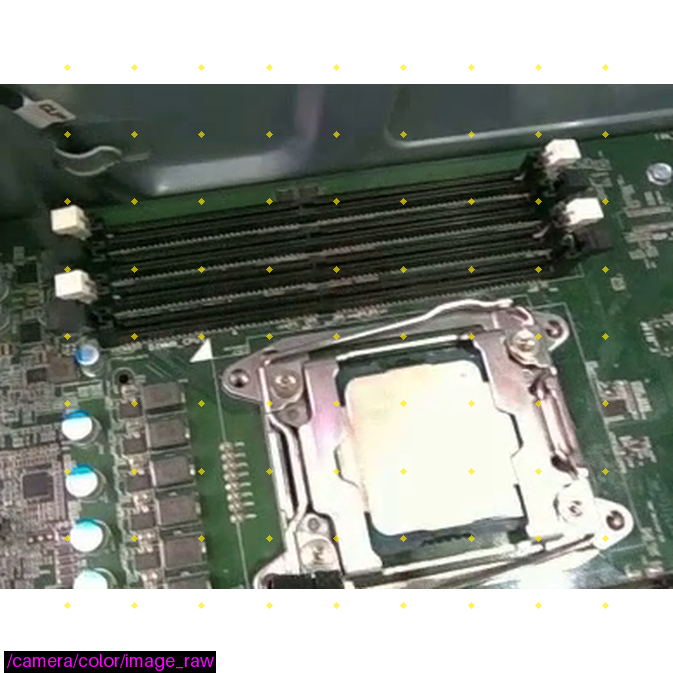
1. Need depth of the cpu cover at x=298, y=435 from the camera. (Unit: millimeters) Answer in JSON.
{"answer_mm": 185}
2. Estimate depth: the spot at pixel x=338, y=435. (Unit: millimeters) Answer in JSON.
{"answer_mm": 185}
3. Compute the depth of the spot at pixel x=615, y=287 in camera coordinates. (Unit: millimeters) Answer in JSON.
{"answer_mm": 218}
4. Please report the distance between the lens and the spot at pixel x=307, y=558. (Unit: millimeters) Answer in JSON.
{"answer_mm": 174}
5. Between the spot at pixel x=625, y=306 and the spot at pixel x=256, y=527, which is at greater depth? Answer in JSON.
{"answer": "spot at pixel x=625, y=306"}
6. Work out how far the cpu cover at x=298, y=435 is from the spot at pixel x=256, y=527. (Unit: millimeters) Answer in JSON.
{"answer_mm": 27}
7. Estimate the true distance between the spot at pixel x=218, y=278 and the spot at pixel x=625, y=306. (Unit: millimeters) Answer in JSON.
{"answer_mm": 123}
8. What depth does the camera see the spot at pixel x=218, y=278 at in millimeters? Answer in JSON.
{"answer_mm": 200}
